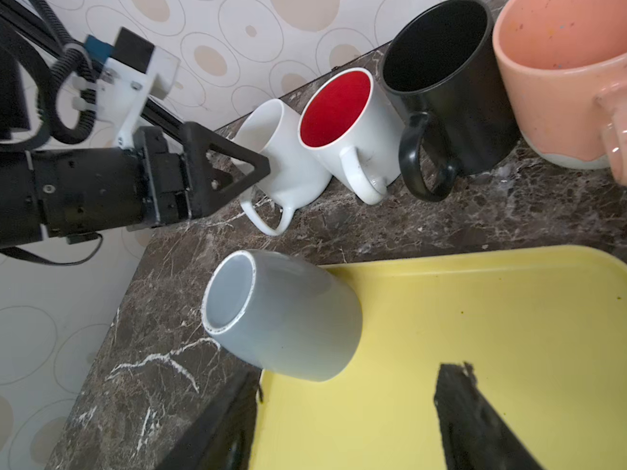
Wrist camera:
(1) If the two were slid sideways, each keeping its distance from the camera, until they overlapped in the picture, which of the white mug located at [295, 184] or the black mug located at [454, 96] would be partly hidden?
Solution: the white mug
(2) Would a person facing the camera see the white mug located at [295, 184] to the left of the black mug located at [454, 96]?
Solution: no
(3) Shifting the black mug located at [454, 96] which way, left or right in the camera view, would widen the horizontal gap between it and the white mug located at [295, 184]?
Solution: right
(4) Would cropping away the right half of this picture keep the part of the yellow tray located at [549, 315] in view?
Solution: no
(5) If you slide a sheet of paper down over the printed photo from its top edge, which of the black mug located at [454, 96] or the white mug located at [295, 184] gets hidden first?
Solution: the black mug
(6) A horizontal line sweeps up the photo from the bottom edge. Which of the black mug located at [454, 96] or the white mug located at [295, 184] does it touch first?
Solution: the white mug
